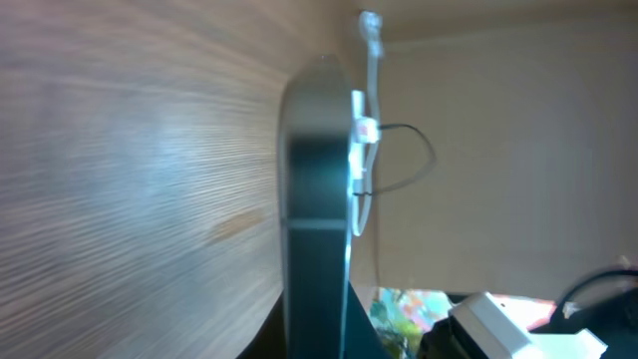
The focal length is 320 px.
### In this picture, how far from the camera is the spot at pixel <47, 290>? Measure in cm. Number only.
14

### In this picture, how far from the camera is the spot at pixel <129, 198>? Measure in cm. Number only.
18

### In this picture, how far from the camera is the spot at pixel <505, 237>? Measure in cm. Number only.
93

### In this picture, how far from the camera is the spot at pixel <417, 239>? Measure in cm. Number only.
100

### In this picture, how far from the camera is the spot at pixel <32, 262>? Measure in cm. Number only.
13

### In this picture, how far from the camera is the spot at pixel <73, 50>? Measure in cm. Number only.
15

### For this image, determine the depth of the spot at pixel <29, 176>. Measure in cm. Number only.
13

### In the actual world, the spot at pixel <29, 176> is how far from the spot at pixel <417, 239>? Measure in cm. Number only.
99

